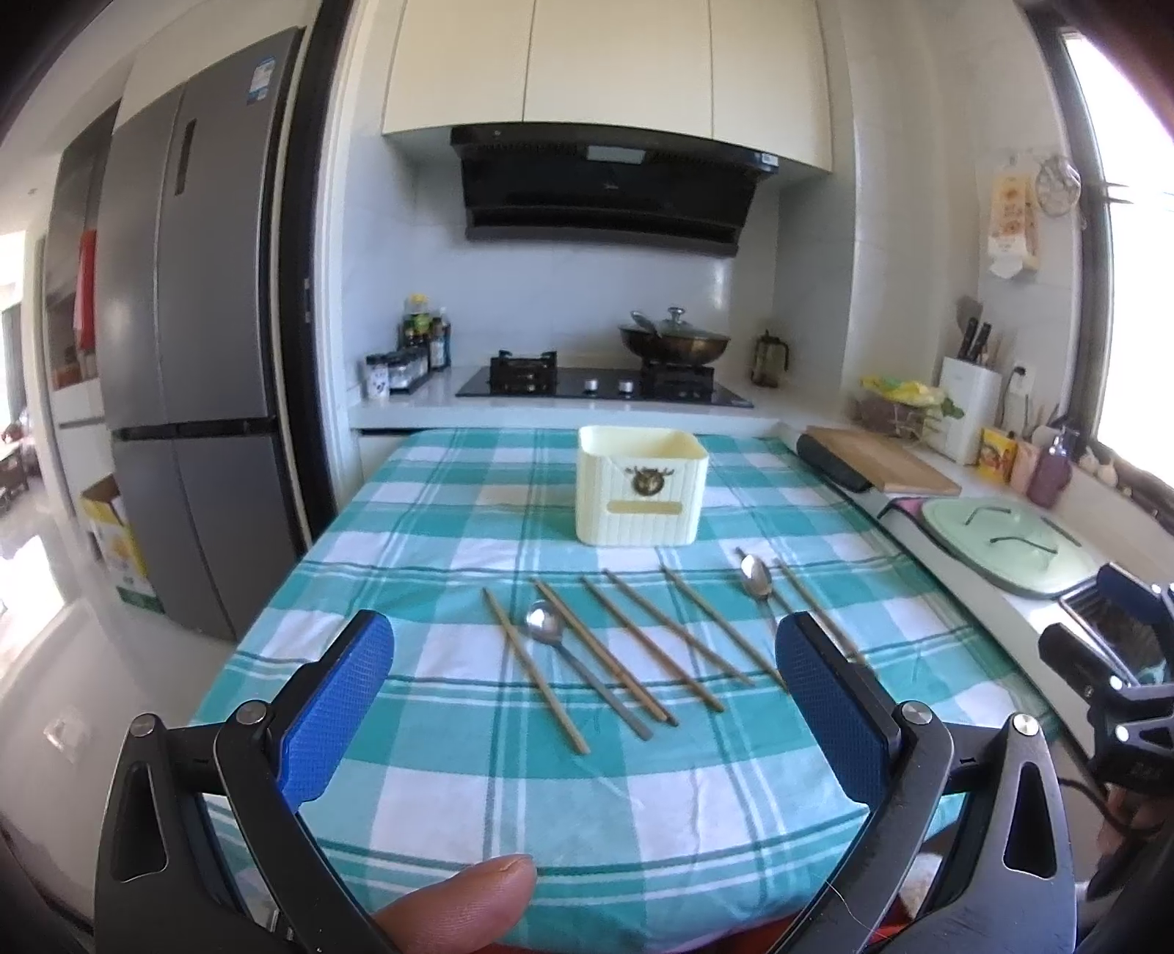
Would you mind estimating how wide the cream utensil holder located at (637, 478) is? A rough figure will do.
Something like 158 mm.
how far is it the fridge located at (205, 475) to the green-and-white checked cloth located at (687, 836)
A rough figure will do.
My estimate is 1318 mm.
